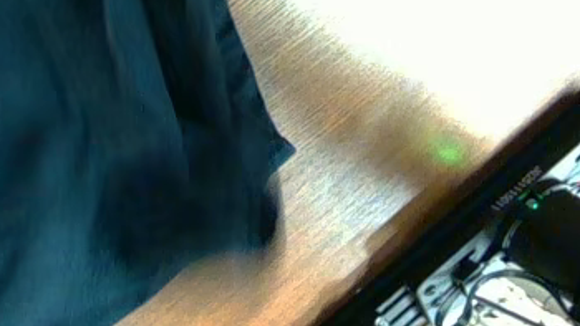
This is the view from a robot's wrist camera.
nearer to lens (point (221, 85) / point (441, 85))	Point (221, 85).
distance from point (560, 116) to point (229, 88)	28 cm.
3D distance between point (239, 55) and point (188, 177)	6 cm.
measured depth of point (229, 88)	24 cm.
Euclidean distance point (441, 85) to point (151, 320)	21 cm.
point (188, 177) distance to camera	25 cm.
